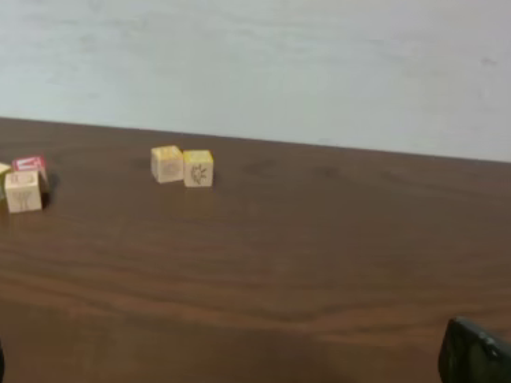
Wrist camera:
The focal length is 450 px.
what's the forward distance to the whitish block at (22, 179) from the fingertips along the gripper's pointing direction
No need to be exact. Around 32 centimeters.
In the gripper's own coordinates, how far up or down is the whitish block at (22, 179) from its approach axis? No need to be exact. 9 centimeters down.
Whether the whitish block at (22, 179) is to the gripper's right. No.
